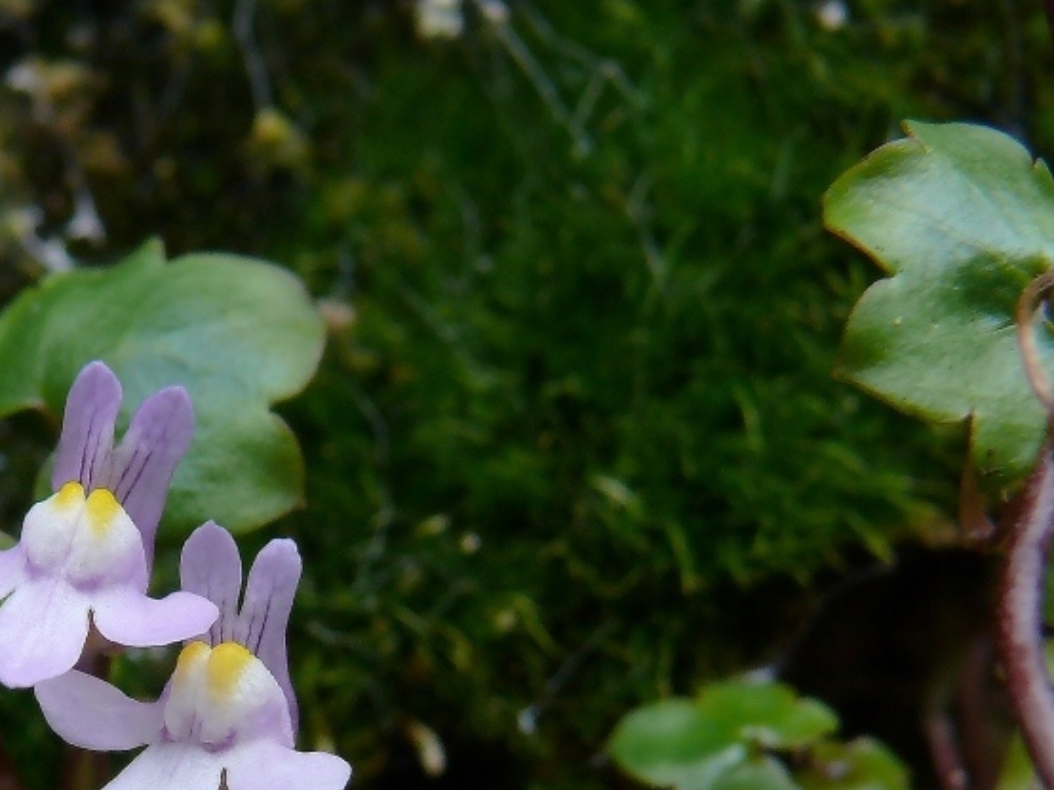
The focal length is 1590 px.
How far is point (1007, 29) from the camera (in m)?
0.11
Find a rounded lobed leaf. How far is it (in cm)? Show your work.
Location: (954, 284)
Opposite edges: (935, 124), (986, 478)
Apparent size = √((986 - 935)² + (478 - 124)²) = 358 px
Physical size ≈ 1.7 cm
Depth = focal length · physical size / apparent size = 1590 · 1.7 / 358 = 7.6 cm
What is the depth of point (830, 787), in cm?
9.8
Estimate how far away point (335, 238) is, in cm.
10.9
